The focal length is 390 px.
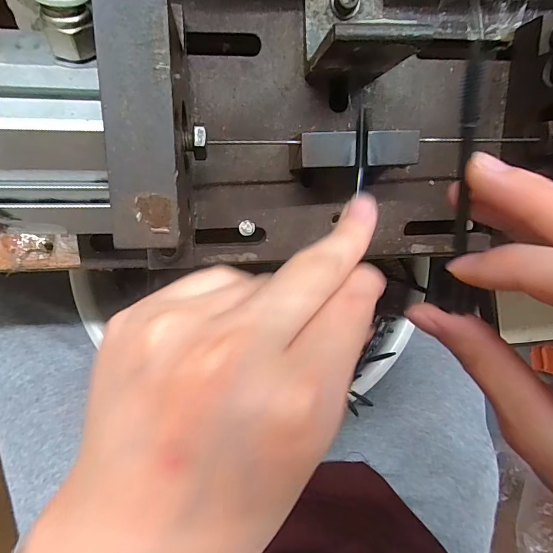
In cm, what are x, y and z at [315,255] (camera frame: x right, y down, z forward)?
(1.2, -0.6, 12.0)

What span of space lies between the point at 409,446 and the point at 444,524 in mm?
64

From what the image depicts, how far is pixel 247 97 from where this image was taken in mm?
178

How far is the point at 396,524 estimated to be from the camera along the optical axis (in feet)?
0.98

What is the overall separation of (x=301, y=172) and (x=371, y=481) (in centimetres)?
26.8

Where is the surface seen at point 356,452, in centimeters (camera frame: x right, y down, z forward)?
(7.3, 16.1, 35.5)

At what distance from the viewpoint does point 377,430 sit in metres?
0.36

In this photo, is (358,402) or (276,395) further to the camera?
(358,402)

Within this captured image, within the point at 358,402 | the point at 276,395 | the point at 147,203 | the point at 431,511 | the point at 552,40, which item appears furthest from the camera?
the point at 358,402

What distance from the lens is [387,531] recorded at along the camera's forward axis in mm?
284

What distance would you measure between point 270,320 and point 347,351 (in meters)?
0.03

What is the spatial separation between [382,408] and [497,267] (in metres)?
0.29

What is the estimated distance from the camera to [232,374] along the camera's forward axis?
8.4 centimetres

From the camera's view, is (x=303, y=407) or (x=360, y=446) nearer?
(x=303, y=407)

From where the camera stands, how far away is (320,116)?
7.28 inches

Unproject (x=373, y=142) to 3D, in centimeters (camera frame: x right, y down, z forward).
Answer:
(4.0, -5.5, 16.0)

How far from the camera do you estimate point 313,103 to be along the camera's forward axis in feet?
0.60

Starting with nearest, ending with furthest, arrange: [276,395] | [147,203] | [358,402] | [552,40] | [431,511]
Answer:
[276,395] < [147,203] < [552,40] < [431,511] < [358,402]

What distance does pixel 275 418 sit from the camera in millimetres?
83

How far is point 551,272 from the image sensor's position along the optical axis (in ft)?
0.35

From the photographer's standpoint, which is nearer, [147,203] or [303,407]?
[303,407]

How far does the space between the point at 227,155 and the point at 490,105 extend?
5.21 inches

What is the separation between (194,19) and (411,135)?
105 mm
